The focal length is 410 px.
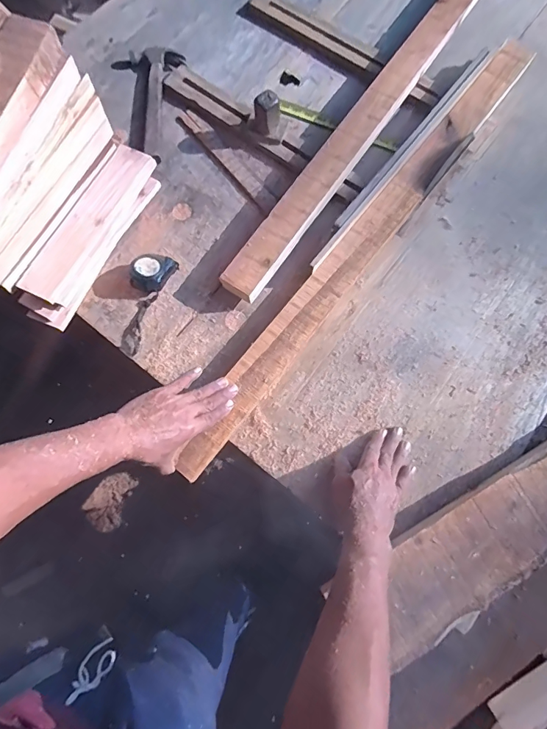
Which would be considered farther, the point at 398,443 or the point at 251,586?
the point at 251,586

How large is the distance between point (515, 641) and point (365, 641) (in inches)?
17.39

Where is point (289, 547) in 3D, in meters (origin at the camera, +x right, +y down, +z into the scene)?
(0.044, 0.510, 1.158)

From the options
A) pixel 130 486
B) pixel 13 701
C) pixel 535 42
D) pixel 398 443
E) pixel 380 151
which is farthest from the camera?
pixel 130 486

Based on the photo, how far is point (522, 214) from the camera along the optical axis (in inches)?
29.68

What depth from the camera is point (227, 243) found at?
2.349 ft

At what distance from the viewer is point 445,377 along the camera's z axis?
649 millimetres

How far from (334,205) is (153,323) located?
0.38 metres

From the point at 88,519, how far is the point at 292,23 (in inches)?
53.49

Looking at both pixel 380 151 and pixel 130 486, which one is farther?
pixel 130 486

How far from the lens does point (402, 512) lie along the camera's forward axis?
0.59m

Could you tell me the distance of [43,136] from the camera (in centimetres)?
56.4

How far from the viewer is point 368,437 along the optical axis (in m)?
0.61

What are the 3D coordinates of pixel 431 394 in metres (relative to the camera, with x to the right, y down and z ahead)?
(0.243, 0.047, 0.640)

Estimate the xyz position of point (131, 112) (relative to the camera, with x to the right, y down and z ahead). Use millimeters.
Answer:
(-277, -490, 808)

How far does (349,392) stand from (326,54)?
2.376 ft

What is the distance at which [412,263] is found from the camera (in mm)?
710

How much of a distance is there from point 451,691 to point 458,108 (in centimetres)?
101.9

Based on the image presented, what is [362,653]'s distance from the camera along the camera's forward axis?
37.2 centimetres

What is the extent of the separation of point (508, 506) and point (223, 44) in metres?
1.01

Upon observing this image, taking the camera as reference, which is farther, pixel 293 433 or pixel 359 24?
pixel 359 24

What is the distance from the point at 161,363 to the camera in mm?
651

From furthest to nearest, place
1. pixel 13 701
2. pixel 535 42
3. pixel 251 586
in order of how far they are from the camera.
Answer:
pixel 251 586, pixel 535 42, pixel 13 701
